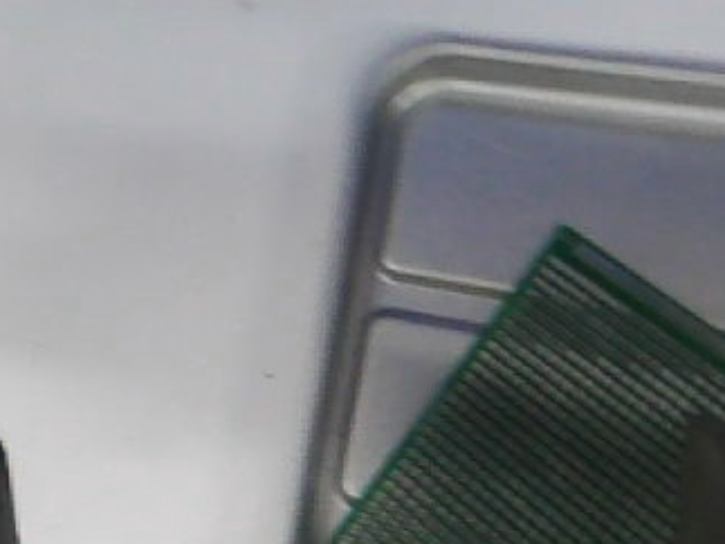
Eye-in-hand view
What tool-frame translation puts the tip on the tray at pixel 692,97?
right by 6.7 cm, up by 1.7 cm, forward by 11.3 cm
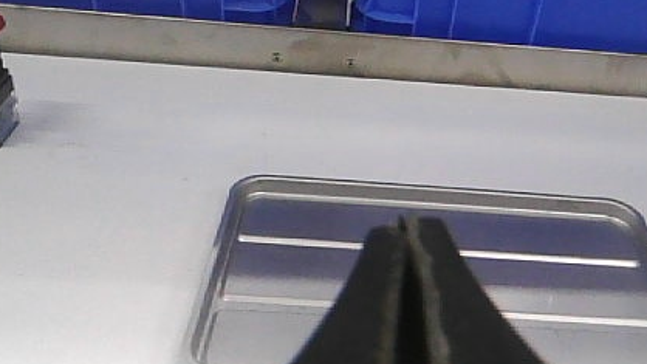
What tool-frame translation puts the tip on the tray at pixel 288,332?
left by 5.2 cm, down by 16.2 cm, forward by 18.6 cm
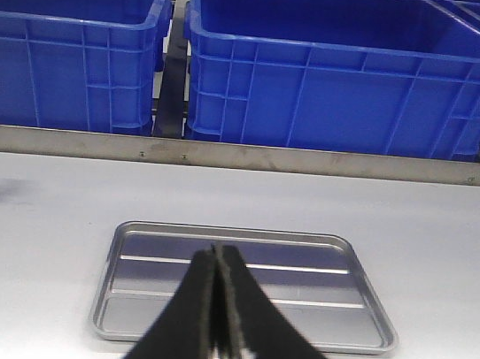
What tool-frame translation puts the tip on the tray at pixel 317,336?
right by 8.1 cm, down by 17.6 cm, forward by 17.5 cm
